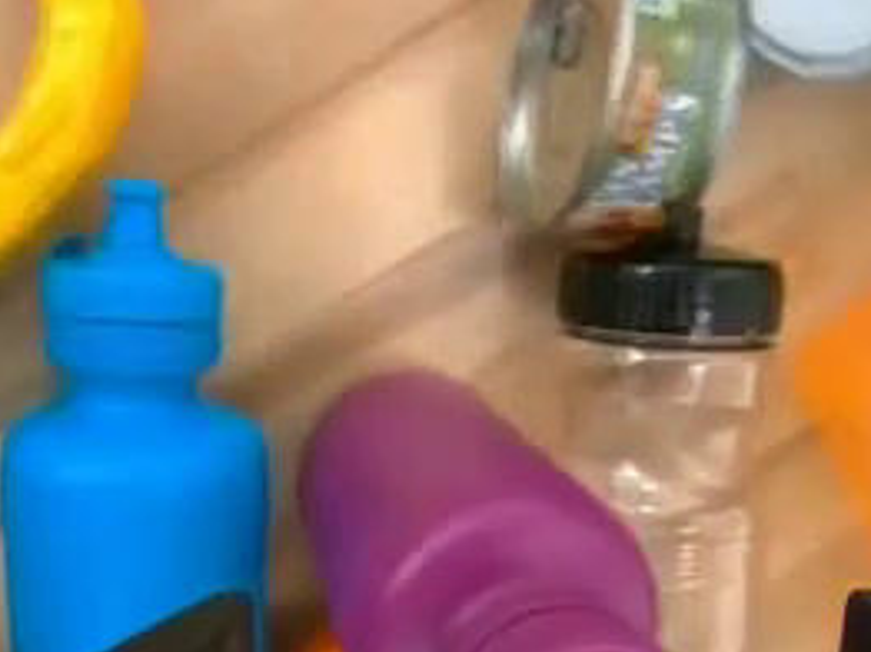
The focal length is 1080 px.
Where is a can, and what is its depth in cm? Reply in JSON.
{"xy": [629, 48], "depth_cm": 25.9}
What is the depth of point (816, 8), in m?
0.320
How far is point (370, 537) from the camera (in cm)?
24.8
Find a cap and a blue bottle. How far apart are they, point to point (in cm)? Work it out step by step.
Cap: at (659, 297), depth ≈ 30.1 cm
Blue bottle: at (134, 467), depth ≈ 27.8 cm
Offset in the image plane ≈ 14.7 cm
Depth offset = 30.1 - 27.8 = 2.3 cm
Distance = sqrt(offset in the image plane^2 + depth offset^2) = sqrt(14.7^2 + 2.3^2) = 14.9 cm
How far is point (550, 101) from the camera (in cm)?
31.2
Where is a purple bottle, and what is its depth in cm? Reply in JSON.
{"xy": [490, 587], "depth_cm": 22.2}
